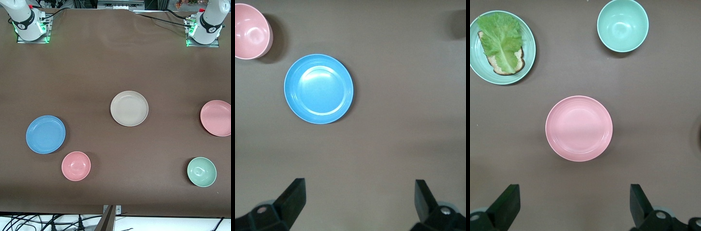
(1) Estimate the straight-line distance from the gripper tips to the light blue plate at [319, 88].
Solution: 434 mm
